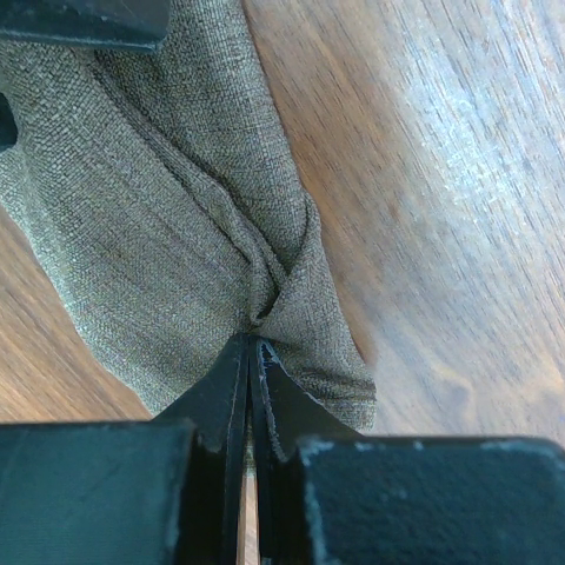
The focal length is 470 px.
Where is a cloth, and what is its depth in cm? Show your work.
Pixel: (148, 185)
Opposite edges: (44, 267), (297, 173)
Apparent size = sqrt((297 - 44)^2 + (267 - 173)^2) = 270 px
True size ≈ 7.8 cm
Distance = focal length * true size / apparent size = 470 * 7.8 / 270 = 13.6 cm
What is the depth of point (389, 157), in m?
0.124
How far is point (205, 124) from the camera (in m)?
0.118
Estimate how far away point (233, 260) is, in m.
0.132
